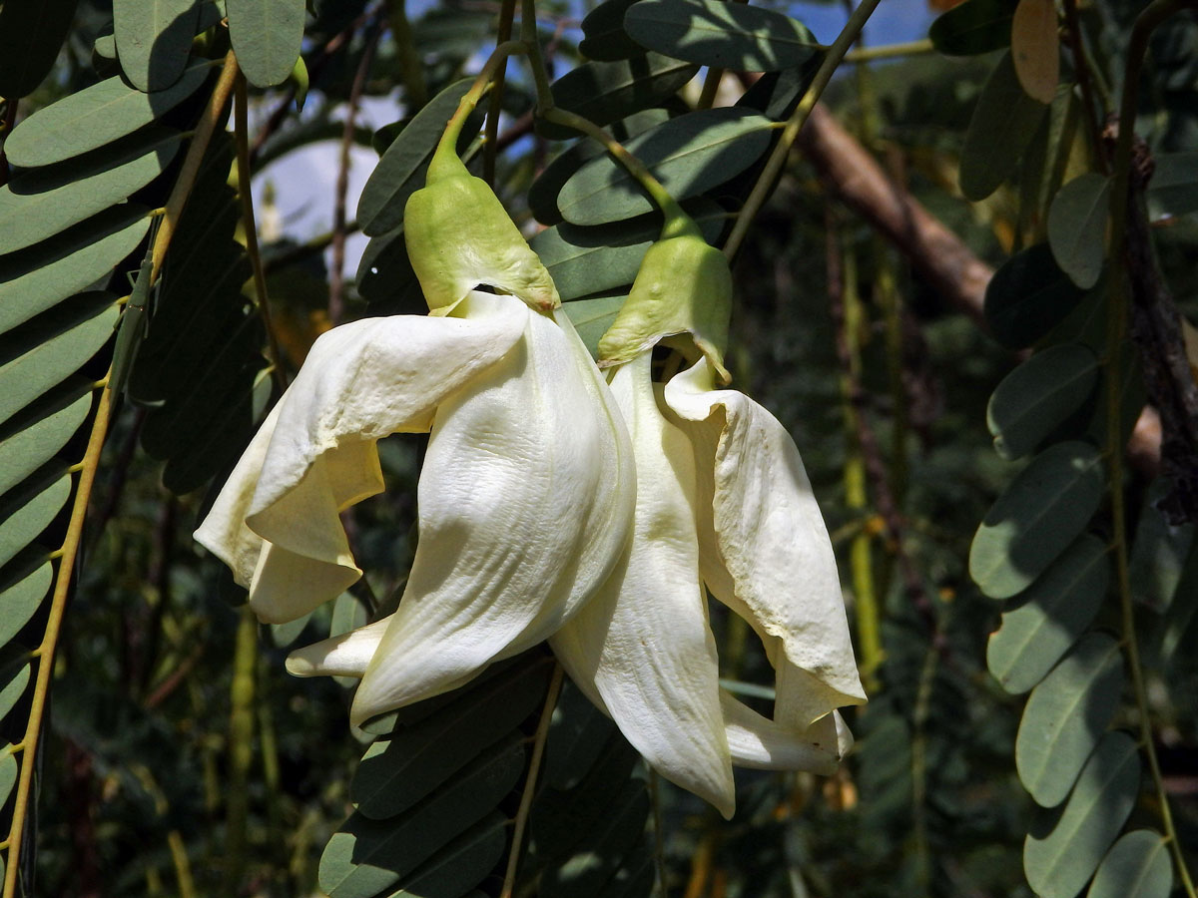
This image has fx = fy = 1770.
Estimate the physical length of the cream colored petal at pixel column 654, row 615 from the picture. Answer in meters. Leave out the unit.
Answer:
0.064
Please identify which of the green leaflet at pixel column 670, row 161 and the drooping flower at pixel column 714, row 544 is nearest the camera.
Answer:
drooping flower
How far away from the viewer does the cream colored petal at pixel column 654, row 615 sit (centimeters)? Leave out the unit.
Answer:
26.6
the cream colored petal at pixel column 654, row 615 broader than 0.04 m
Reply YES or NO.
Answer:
NO.
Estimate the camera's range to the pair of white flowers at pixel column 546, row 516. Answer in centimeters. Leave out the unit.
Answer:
25.7
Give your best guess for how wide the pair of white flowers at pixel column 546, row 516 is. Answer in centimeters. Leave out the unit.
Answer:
9.7
